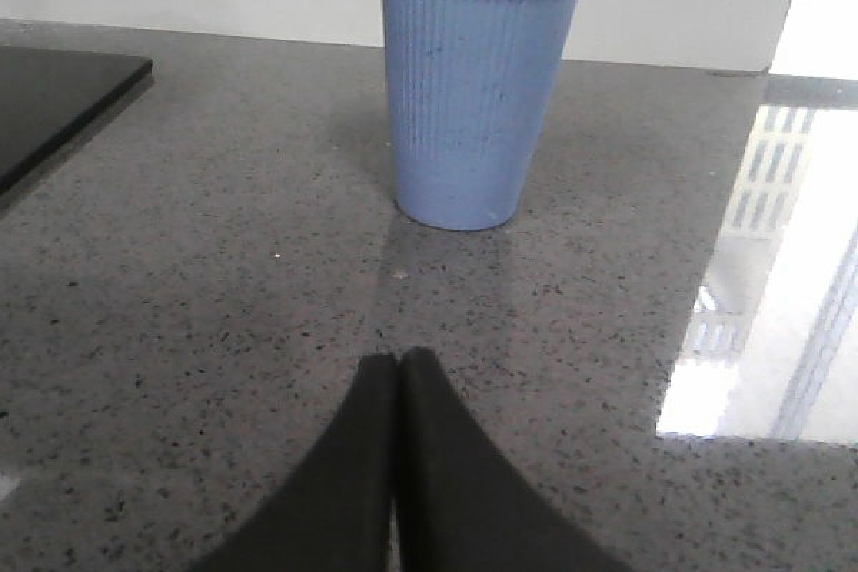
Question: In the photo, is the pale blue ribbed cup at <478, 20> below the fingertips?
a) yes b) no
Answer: b) no

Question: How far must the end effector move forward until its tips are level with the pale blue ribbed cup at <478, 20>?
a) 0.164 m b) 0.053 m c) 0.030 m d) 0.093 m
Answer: a) 0.164 m

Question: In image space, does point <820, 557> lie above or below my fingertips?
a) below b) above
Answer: a) below

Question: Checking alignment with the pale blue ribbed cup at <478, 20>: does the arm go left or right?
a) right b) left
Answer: a) right

